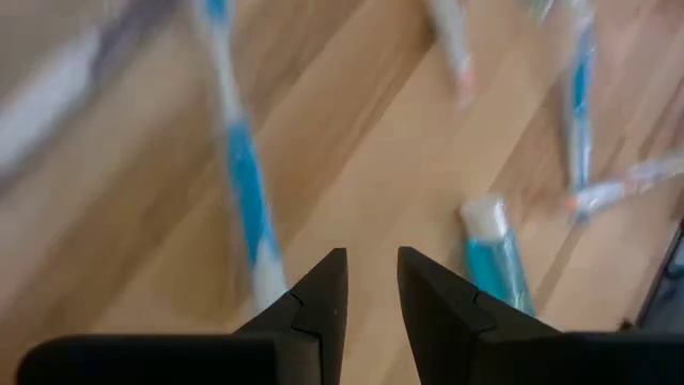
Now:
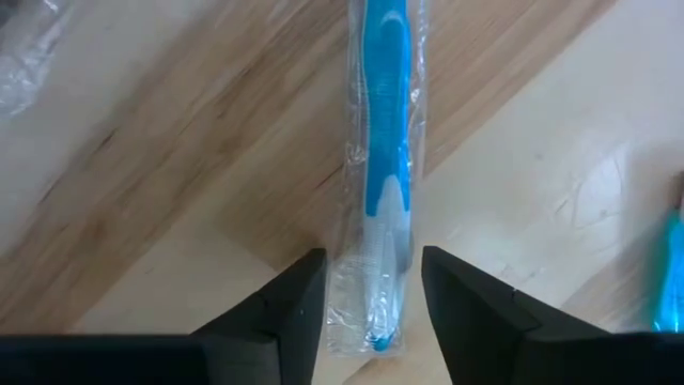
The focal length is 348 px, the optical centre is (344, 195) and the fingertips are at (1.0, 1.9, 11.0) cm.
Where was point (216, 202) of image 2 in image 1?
[152, 273]
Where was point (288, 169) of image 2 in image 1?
[197, 246]
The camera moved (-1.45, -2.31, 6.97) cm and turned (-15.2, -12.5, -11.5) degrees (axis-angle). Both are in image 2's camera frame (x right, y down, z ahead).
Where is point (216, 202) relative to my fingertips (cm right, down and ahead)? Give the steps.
Same point in image 1: (152, 273)
Lens distortion: small
With the camera's turn undone = (152, 273) rotated by (15.2, 12.5, 11.5) degrees = (241, 148)
Parallax in y = 148 - 202 = -54 px
Pixels from centre = 148 - 195 = -47 px
Depth = (focal length * move down - pixels from centre * move ahead) / parallax = (348 * (-2.31) - (-47) * 6.97) / (-54) = (-803.88 - (-327.59)) / (-54) = -476.29 / (-54) = 8.8 cm
Right of the camera = (x - centre x) * depth / focal length = (216 - 344) * 8.8 / 348 = -3.2 cm
Down from the camera = (y - centre y) * depth / focal length = (202 - 195) * 8.8 / 348 = 0.2 cm
Offset = (right, down, depth) - fingertips = (-3.2, 0.2, 8.8) - (1.0, 1.9, 11.0) = (-4.2, -1.7, -2.2) cm
Between the fingers? no
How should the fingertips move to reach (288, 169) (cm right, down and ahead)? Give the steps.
Same point in image 1: (197, 246)
Lens distortion: small
With the camera's turn undone = (197, 246) rotated by (15.2, 12.5, 11.5) degrees = (282, 132)
Parallax in y = 132 - 169 = -37 px
Pixels from centre = 132 - 195 = -63 px
Depth = (focal length * move down - pixels from centre * move ahead) / parallax = (348 * (-2.31) - (-63) * 6.97) / (-37) = (-803.88 - (-439.11)) / (-37) = -364.77 / (-37) = 9.9 cm
Right of the camera = (x - centre x) * depth / focal length = (288 - 344) * 9.9 / 348 = -1.6 cm
Down from the camera = (y - centre y) * depth / focal length = (169 - 195) * 9.9 / 348 = -0.7 cm
Offset = (right, down, depth) - fingertips = (-1.6, -0.7, 9.9) - (1.0, 1.9, 11.0) = (-2.6, -2.6, -1.1) cm
Between the fingers? no
